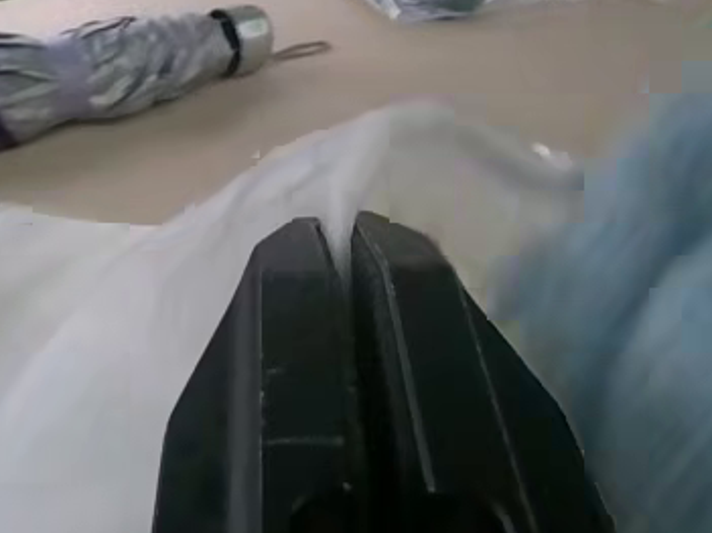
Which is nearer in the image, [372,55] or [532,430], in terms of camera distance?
[532,430]

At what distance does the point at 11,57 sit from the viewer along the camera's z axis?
0.323 meters

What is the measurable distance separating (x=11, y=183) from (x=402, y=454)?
0.299m

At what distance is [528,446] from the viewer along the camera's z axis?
0.065m

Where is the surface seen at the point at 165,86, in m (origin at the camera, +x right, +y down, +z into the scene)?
(-0.091, -0.087, 0.371)

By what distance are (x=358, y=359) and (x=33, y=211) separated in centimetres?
25.0

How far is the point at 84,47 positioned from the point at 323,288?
0.309 metres

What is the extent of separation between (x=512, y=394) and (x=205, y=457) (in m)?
0.025

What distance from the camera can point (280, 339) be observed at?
0.069 meters

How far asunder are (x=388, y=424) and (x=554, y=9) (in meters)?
0.549

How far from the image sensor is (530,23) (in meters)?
0.536

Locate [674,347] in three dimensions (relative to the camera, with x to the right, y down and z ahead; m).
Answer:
(0.031, 0.008, 0.083)

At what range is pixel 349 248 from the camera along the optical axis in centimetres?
8.9

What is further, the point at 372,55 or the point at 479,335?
the point at 372,55

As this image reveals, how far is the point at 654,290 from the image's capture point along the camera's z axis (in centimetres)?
8.9

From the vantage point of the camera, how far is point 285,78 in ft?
1.401

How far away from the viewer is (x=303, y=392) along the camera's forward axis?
6.5cm

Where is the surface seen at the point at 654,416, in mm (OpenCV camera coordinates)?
(28, 14, 81)

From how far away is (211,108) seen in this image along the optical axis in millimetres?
387

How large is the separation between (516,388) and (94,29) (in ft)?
1.095
